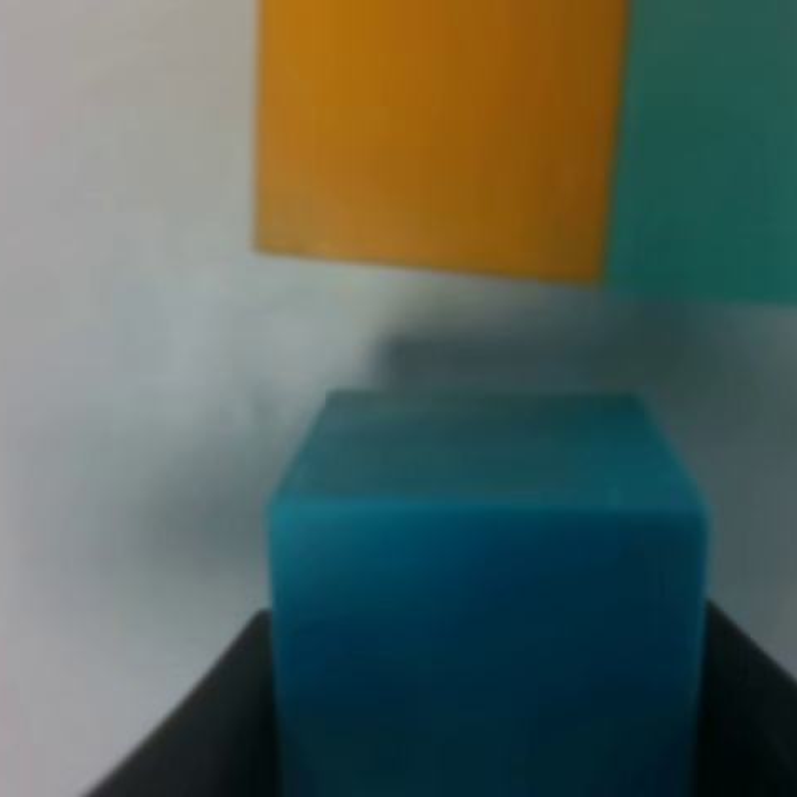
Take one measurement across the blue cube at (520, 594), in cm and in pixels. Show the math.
True size ~ 4.2 cm
Edge pixels: (273, 594), (704, 594)
Size in pixels = 704 - 273 = 431 px
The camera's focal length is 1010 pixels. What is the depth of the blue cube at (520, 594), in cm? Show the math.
Distance from the camera = focal length * true size / size in pixels = 1010 * 4.2 / 431 = 9.8 cm
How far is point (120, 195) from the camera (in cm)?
15.9
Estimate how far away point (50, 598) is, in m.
0.168
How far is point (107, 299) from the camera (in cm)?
16.1
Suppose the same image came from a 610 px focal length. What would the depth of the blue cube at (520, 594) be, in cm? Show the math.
Distance from the camera = focal length * true size / size in pixels = 610 * 4.2 / 431 = 5.9 cm
